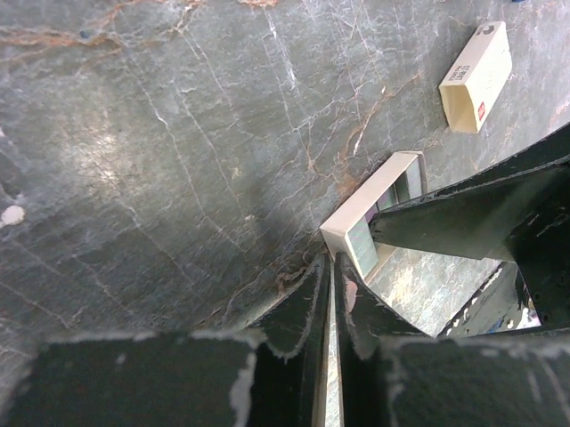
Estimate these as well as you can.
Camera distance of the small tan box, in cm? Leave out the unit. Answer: 19.0
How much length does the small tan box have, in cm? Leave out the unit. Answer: 6.2
